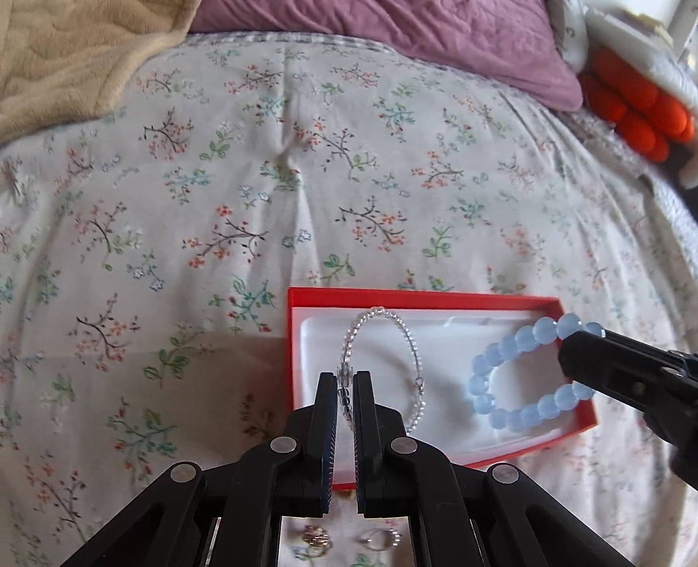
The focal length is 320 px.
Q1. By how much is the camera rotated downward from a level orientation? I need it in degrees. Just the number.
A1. 57

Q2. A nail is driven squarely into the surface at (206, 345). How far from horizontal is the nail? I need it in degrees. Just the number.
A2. 90

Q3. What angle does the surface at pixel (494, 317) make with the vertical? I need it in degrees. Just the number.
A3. 62

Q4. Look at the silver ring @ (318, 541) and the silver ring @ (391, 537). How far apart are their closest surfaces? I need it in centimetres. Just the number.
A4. 1.8

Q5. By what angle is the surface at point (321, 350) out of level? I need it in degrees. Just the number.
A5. 8

